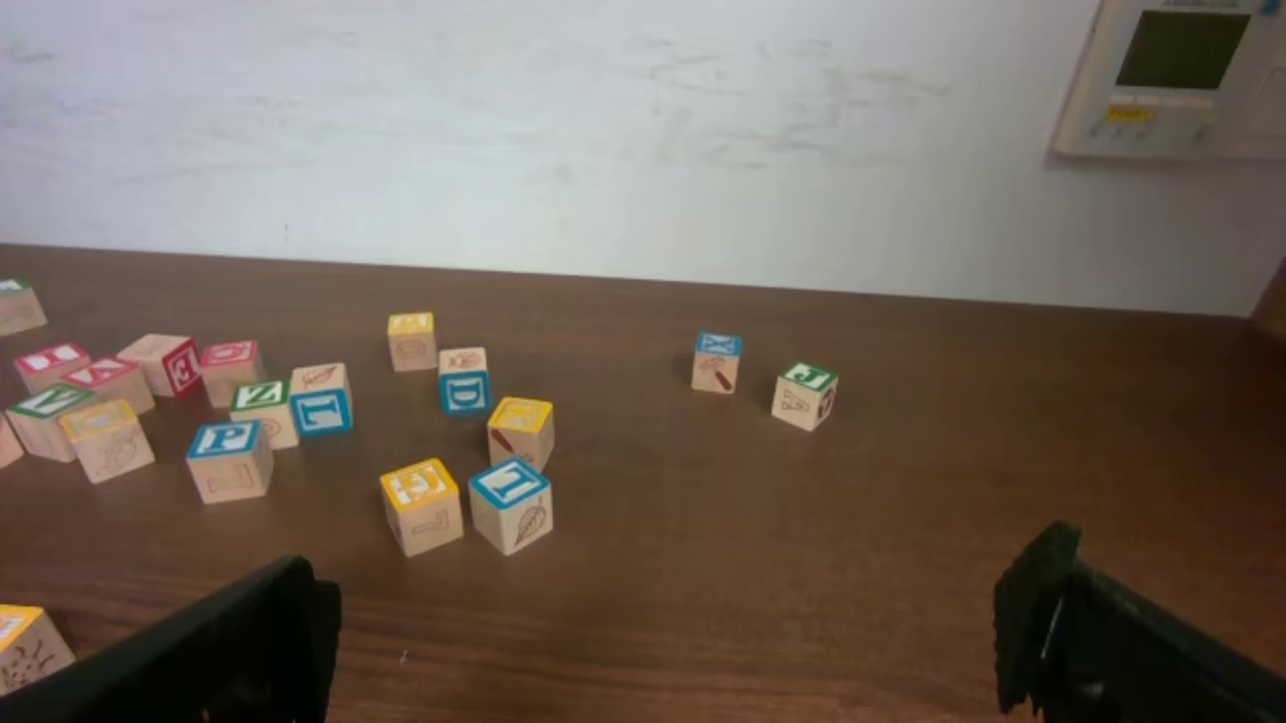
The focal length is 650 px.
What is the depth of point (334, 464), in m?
0.378
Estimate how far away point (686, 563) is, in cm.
32.5
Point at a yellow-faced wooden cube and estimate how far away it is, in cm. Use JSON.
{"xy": [422, 493], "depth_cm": 31.7}
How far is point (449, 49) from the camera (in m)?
0.541
